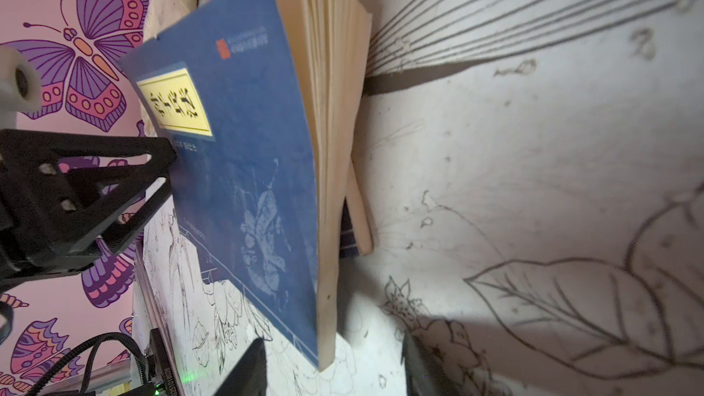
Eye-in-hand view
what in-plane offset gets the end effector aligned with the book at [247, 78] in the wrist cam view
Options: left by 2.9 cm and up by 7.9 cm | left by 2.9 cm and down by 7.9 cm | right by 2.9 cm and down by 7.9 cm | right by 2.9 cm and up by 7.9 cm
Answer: left by 2.9 cm and up by 7.9 cm
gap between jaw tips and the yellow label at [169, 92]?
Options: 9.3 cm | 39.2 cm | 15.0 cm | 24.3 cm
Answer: 15.0 cm
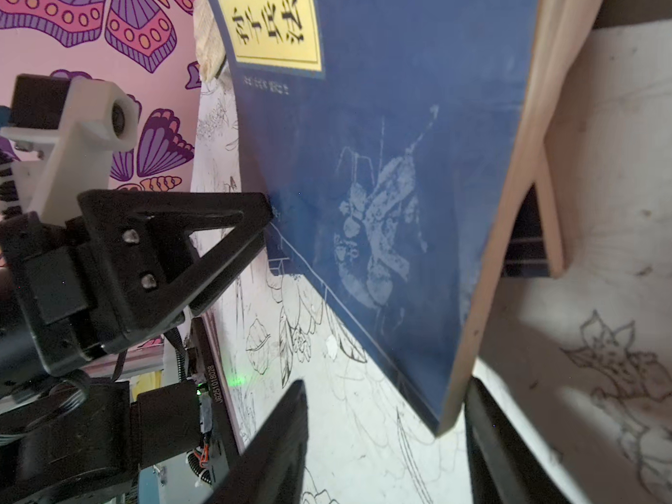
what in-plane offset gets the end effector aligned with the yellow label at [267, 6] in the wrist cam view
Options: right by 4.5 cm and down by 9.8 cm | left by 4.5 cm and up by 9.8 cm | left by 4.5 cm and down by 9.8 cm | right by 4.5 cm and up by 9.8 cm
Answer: left by 4.5 cm and up by 9.8 cm
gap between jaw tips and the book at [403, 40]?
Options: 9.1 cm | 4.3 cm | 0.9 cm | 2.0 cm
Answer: 9.1 cm
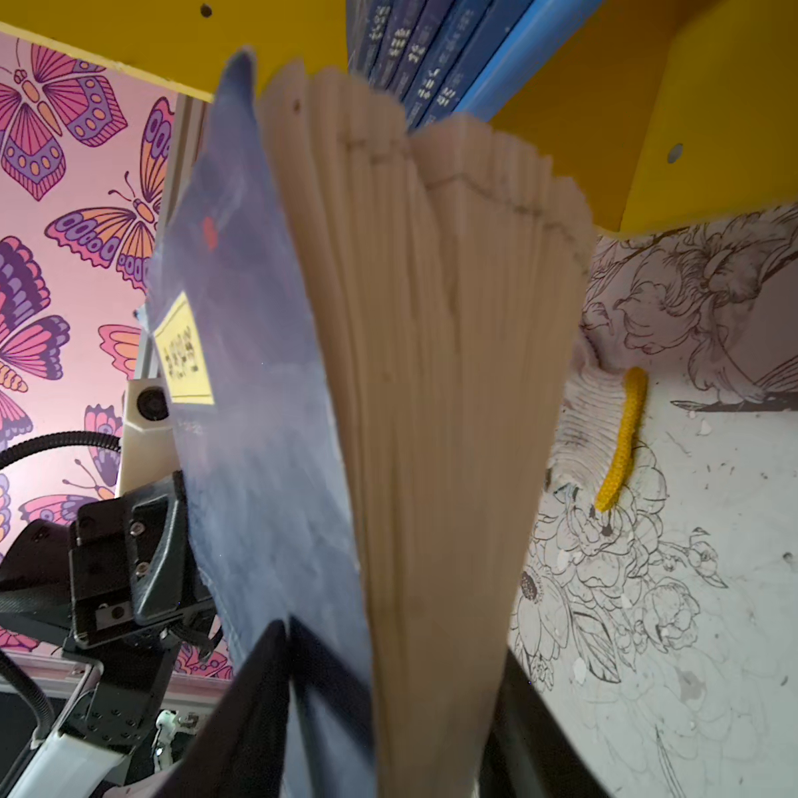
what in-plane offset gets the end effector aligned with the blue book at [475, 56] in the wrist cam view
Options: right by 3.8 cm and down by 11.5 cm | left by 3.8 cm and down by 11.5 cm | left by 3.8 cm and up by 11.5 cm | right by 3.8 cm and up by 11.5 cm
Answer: right by 3.8 cm and up by 11.5 cm
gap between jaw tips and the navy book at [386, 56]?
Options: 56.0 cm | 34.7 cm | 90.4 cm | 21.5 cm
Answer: 21.5 cm
